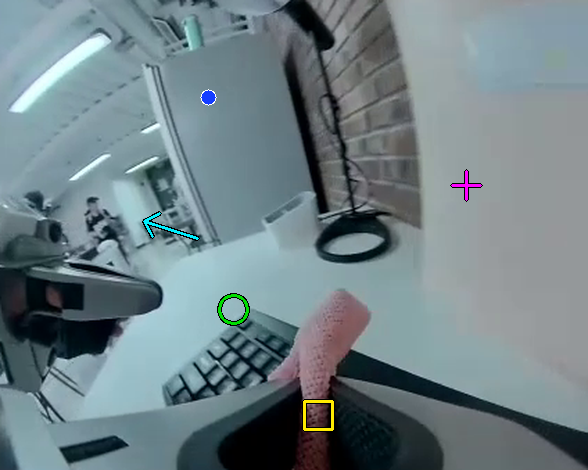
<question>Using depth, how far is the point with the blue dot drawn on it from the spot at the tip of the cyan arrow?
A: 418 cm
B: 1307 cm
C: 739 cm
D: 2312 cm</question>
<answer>A</answer>
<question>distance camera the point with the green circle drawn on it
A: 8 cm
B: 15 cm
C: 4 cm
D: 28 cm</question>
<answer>D</answer>
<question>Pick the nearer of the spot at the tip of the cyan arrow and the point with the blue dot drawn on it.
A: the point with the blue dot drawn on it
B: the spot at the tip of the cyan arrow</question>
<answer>A</answer>
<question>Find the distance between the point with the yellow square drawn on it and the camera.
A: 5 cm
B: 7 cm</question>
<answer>B</answer>
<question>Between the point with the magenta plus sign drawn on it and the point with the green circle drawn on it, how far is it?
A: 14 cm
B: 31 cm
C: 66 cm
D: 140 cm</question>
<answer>B</answer>
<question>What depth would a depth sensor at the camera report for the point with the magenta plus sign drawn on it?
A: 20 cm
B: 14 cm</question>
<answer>B</answer>
